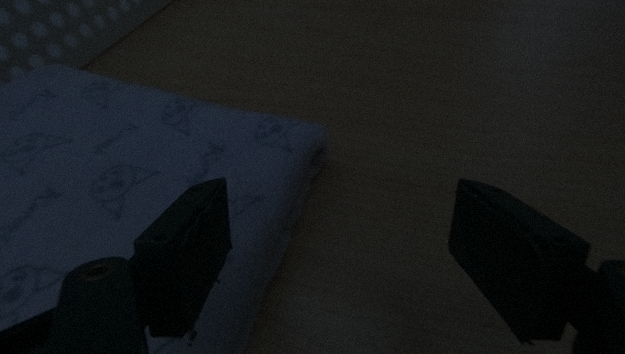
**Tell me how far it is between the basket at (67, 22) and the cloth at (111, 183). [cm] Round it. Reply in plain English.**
Roughly 17 cm.

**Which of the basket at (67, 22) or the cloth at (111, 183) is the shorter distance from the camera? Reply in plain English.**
Should be the cloth.

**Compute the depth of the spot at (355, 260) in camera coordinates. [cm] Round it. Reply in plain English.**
I'd estimate 14 cm.

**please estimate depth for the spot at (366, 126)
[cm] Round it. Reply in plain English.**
It's roughly 19 cm from the lens.

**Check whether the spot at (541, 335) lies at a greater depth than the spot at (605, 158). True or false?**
False

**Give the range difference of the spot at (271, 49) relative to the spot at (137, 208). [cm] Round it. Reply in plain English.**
Roughly 12 cm.

